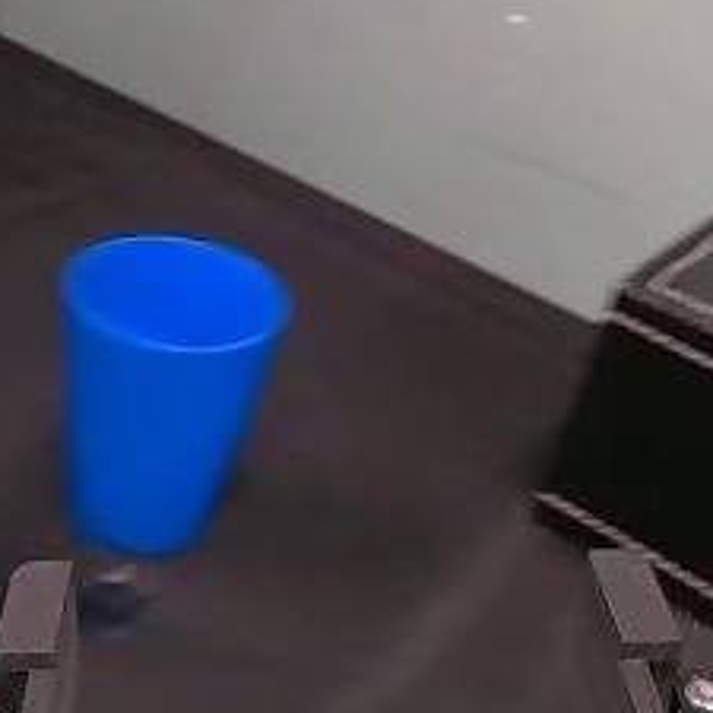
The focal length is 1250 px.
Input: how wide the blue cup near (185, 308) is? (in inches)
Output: 2.1
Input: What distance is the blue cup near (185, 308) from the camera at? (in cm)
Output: 39.7
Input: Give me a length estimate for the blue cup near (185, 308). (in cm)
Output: 9.5
